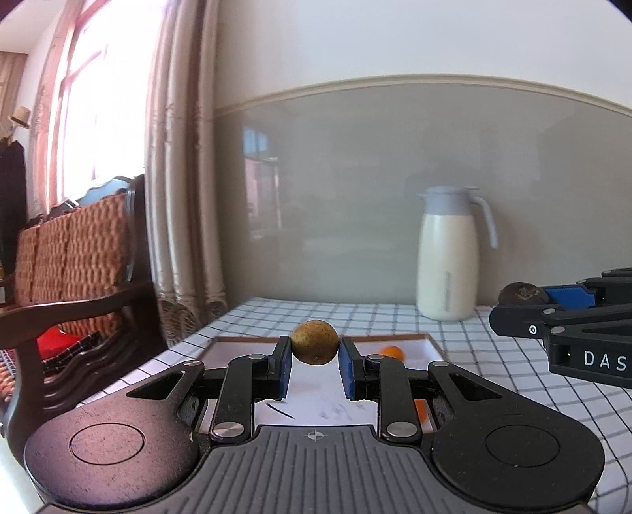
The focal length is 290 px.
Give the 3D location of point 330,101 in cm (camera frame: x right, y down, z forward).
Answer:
(3.8, -43.9, 66.8)

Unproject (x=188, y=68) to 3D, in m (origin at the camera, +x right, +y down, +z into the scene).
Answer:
(-0.364, -0.585, 0.636)

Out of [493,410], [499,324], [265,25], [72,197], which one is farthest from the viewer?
[72,197]

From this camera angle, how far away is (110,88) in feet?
3.33

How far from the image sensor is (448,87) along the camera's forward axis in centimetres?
57.0

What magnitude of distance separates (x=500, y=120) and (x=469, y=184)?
195 millimetres

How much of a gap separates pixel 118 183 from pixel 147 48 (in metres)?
0.70

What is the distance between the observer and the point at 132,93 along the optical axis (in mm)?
958

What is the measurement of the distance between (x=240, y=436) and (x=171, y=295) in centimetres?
77.4

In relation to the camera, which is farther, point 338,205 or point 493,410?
point 338,205

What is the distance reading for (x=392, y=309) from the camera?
0.67 meters

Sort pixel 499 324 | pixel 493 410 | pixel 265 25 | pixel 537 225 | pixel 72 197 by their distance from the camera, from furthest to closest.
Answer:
1. pixel 72 197
2. pixel 265 25
3. pixel 537 225
4. pixel 499 324
5. pixel 493 410

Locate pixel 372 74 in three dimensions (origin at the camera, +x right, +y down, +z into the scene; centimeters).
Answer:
(14.6, -50.8, 62.5)

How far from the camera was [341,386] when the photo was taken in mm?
379

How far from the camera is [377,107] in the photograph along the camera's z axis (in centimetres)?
63.7

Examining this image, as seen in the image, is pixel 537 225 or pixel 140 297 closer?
pixel 537 225

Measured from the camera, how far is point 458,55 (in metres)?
0.54

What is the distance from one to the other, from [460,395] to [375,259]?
0.65 meters

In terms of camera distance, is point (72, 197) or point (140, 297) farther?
point (72, 197)

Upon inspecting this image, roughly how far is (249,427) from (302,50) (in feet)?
2.94

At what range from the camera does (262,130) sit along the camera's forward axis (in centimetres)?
73.8

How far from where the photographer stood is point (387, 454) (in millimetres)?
52

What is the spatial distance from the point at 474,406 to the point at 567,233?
2.549 ft
